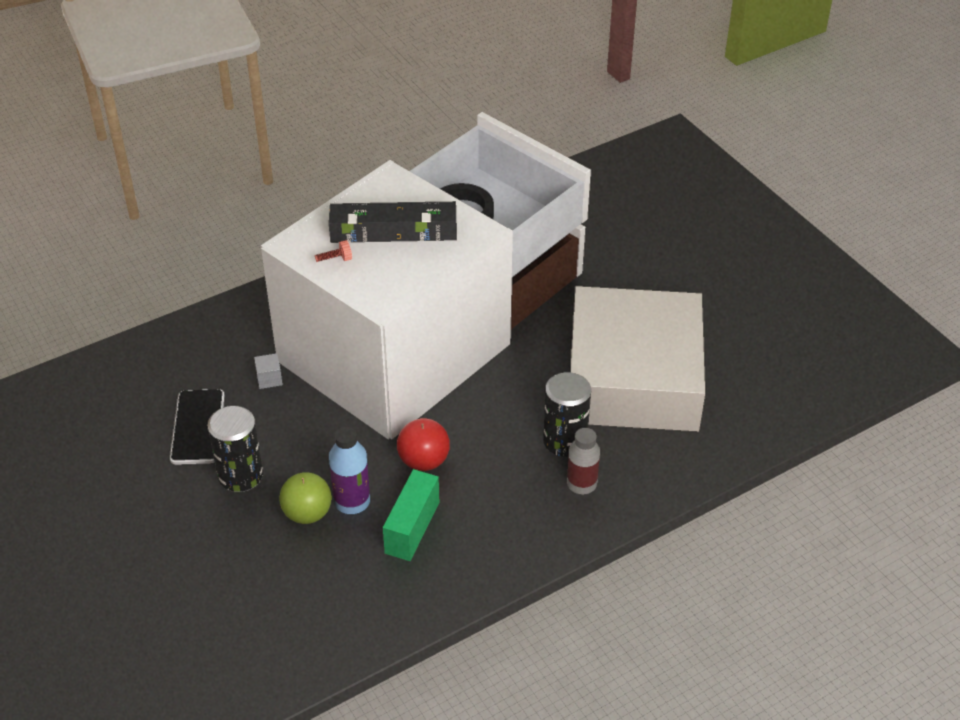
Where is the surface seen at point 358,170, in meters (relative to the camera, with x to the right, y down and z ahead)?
(-0.342, -0.534, 4.094)

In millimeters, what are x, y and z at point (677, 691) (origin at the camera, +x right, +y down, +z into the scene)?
(398, 668, 2928)

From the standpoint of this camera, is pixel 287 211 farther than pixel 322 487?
Yes

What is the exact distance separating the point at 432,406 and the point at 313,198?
1.883 m

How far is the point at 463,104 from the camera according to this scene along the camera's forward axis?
431.2cm

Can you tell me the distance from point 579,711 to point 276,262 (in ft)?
4.084

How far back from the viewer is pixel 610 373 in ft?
7.121

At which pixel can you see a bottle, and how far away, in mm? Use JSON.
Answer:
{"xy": [583, 462], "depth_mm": 2068}

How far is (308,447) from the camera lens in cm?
218.1

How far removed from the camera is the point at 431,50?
450.8 centimetres

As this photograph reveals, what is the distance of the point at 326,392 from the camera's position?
7.375ft

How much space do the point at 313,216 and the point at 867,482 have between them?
5.475 feet

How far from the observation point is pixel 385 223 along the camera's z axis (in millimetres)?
2119

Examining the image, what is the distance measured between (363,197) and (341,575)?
583 millimetres

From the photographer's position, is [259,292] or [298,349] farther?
[259,292]

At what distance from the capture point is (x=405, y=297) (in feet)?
6.766

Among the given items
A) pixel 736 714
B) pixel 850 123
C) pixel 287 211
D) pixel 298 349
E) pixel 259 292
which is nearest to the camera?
pixel 298 349

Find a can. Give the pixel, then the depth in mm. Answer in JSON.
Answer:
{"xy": [565, 411], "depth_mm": 2091}

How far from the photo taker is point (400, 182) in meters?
2.242
